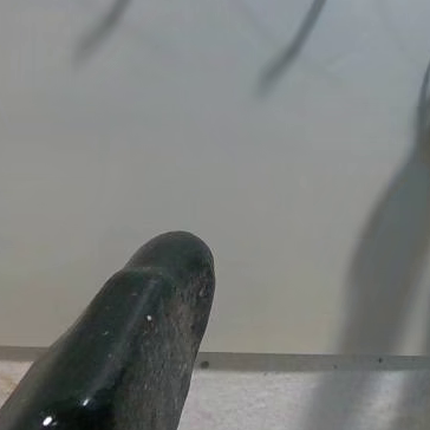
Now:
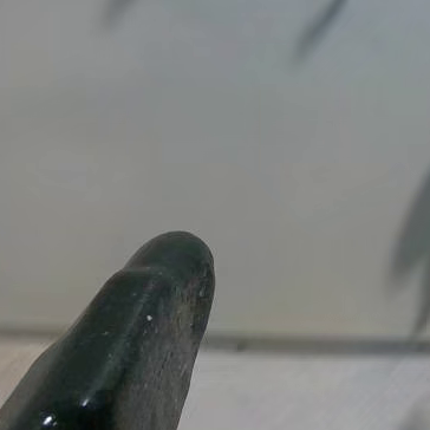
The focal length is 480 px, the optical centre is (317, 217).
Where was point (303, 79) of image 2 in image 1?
[265, 112]
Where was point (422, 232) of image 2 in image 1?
[377, 253]
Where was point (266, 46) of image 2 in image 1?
[231, 82]
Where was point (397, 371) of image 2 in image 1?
[355, 384]
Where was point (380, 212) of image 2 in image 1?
[338, 234]
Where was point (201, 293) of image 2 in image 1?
on the gripper
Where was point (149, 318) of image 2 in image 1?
on the gripper
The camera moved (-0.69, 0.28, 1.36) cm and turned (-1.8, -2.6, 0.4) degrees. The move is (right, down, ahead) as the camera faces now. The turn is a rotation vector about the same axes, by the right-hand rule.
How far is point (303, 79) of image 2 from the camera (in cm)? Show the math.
In image 1: (265, 112)
Lens distortion: small
Without the rotation = (265, 112) rotated by (1.8, 2.6, -0.4) degrees = (286, 97)
Parallax in y = 97 - 79 = 18 px
Pixels from centre = 97 - 217 = -120 px
Depth = (focal length * move down - pixels from centre * move ahead) / parallax = (480 * 0.28 - (-120) * 1.36) / 18 = (134.4 - (-163.2)) / 18 = 297.6 / 18 = 16.5 cm
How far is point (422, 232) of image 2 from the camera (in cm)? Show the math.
In image 1: (377, 253)
Lens distortion: small
Without the rotation = (377, 253) rotated by (1.8, 2.6, -0.4) degrees = (399, 238)
Parallax in x = 399 - 422 = -23 px
Pixels from centre = 399 - 317 = 82 px
Depth = (focal length * move right - pixels from centre * move ahead) / parallax = (480 * (-0.69) - 82 * 1.36) / (-23) = (-331.2 - 111.52) / (-23) = -442.72 / (-23) = 19.2 cm
